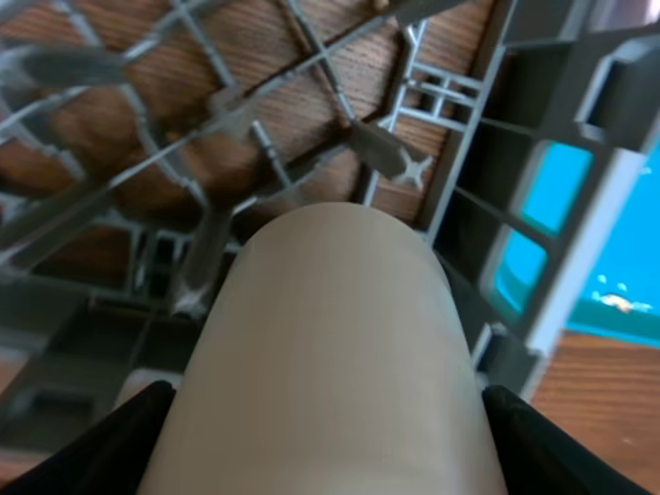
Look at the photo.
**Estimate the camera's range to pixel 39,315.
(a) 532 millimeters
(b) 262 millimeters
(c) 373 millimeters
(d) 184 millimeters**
(d)

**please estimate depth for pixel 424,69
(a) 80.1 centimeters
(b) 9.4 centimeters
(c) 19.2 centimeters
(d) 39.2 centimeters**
(c)

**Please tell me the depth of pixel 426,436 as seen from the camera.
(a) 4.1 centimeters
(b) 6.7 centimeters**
(b)

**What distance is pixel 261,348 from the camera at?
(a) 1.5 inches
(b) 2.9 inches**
(b)

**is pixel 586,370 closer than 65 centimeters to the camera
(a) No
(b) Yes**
(b)

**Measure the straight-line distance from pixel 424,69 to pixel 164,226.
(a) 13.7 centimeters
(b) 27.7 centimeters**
(a)

